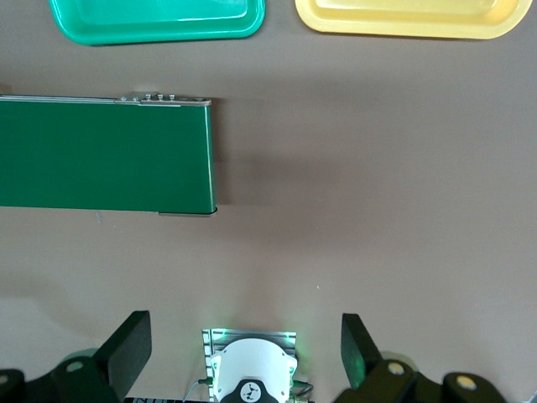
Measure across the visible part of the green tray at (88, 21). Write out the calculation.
True size ≈ 24.6 cm
Edges: (56, 22), (261, 22)
Size in pixels = 261 - 56 = 205 px
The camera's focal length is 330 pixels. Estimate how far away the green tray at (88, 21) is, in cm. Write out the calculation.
Depth = focal length · true size / size in pixels = 330 · 24.6 / 205 = 39.6 cm
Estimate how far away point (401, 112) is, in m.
0.449
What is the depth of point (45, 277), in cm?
62.3
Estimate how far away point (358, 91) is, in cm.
43.8
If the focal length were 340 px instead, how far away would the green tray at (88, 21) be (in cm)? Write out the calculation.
Depth = focal length · true size / size in pixels = 340 · 24.6 / 205 = 40.8 cm
